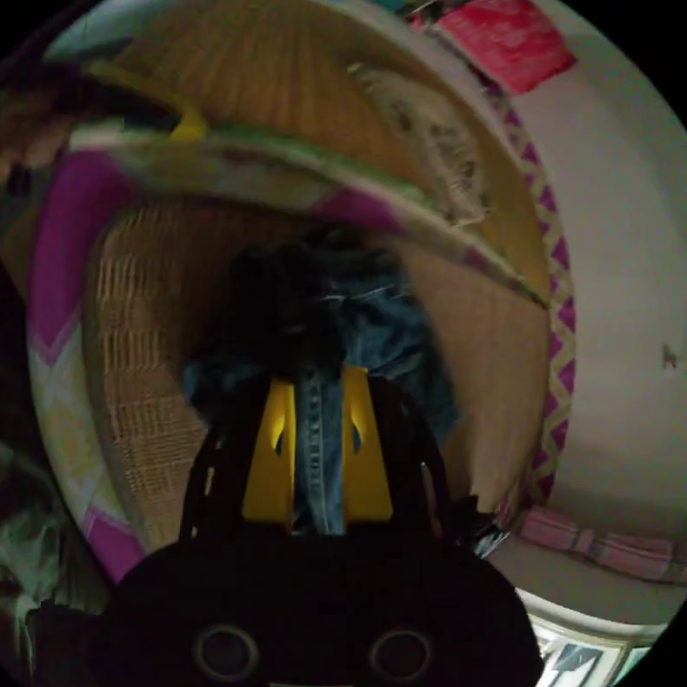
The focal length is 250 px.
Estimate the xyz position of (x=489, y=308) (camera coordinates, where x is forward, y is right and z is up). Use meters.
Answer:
(0.708, 0.453, 0.117)

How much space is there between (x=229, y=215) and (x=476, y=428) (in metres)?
0.788

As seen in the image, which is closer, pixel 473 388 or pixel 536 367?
pixel 473 388

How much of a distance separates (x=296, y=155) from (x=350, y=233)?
0.156m

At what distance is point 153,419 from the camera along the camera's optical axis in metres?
0.227

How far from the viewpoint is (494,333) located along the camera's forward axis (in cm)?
73.5

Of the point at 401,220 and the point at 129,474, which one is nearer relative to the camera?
the point at 129,474

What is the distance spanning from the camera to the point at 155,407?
9.00 inches

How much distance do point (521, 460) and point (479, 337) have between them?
1.033 metres

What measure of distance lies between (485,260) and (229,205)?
0.735 meters

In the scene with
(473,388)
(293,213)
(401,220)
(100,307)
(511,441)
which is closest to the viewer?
(100,307)

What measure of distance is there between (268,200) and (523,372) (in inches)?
47.37

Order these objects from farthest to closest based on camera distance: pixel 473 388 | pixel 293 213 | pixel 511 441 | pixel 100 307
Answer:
pixel 511 441
pixel 473 388
pixel 293 213
pixel 100 307

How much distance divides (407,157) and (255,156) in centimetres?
35.7

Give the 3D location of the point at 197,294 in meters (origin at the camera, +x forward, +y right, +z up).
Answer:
(0.258, -0.168, 0.061)

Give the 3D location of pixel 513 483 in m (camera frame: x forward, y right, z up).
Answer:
(1.078, 0.980, -0.742)

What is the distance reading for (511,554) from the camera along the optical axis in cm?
113.1

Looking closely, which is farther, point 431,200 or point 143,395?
point 431,200

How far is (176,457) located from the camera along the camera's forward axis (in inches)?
9.43

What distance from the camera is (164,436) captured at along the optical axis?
233 mm

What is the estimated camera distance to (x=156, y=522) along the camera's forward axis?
21.2 centimetres

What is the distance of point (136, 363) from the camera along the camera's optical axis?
21.8 cm

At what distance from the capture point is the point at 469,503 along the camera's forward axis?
60.8 centimetres
